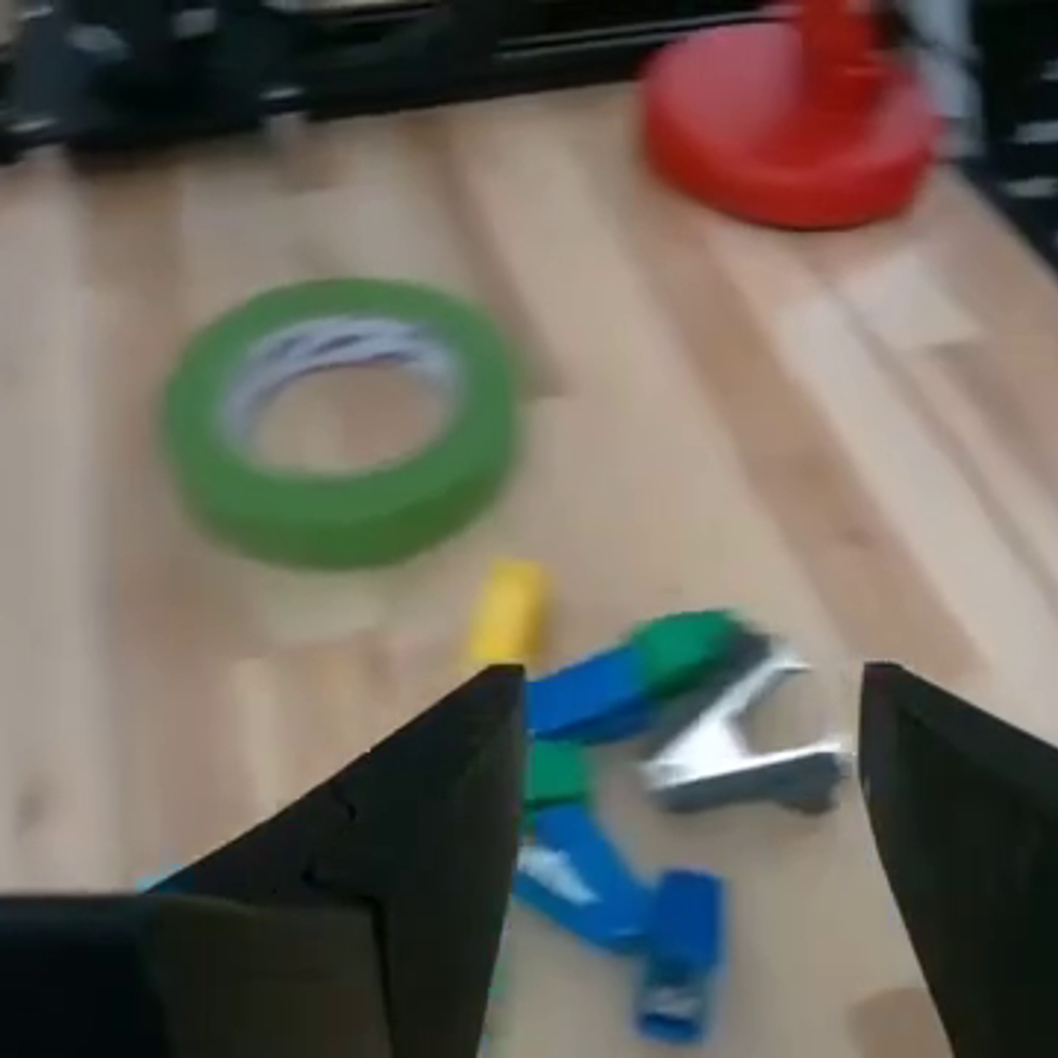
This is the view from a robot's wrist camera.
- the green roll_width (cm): 12
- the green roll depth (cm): 29
